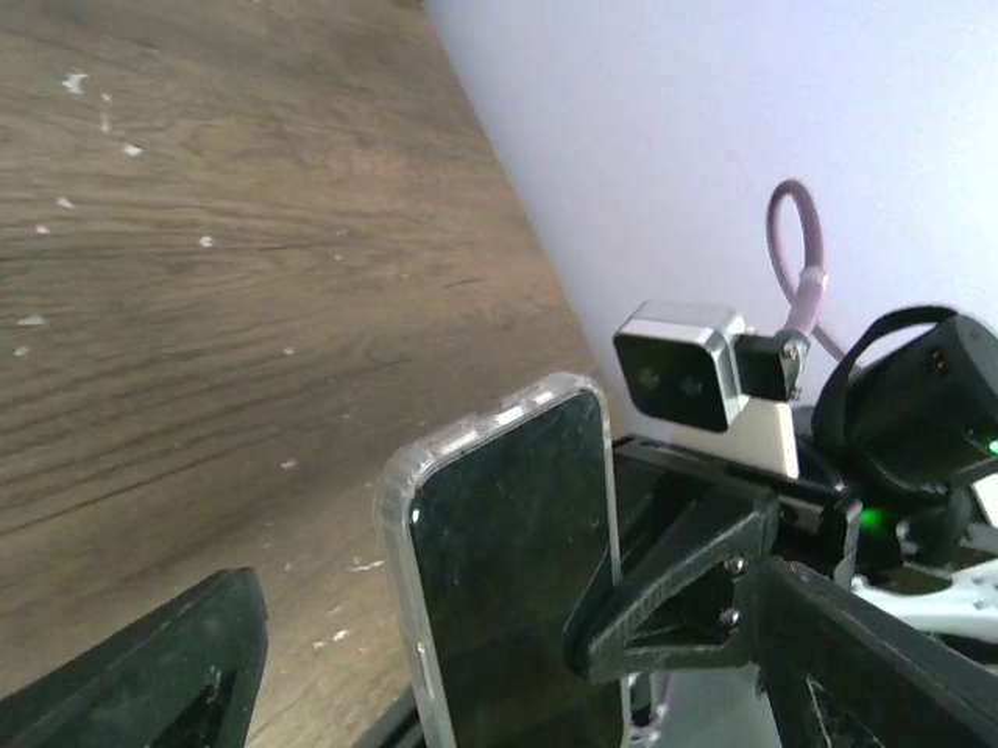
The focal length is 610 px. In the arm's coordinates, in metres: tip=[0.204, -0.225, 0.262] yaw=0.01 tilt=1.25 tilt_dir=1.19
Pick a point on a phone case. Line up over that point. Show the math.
Phone case: pixel (417, 460)
Going straight down, the gripper lands at: (10, 736)
Error right in the image ≈ 0.002 m
Error up in the image ≈ 0.037 m
Image right, in the arm's axes = (cos(yaw), sin(yaw)) = (cos(0.01), sin(0.01)) = (1.000, 0.010)
Image up, in the arm's axes = (-sin(yaw), cos(yaw)) = (-0.010, 1.000)
Move = error right × image right + error up × image up = 0.002 × (1.000, 0.010) + 0.037 × (-0.010, 1.000) = (0.002, 0.037) m
Target = tip + move = (0.204, -0.225) + (0.002, 0.037) = (0.206, -0.188) m
Length of the move = √(0.002² + 0.037²) = 0.037 m
Already lined up (within 0.02 m)? 0.037 ≥ 0.02, so no
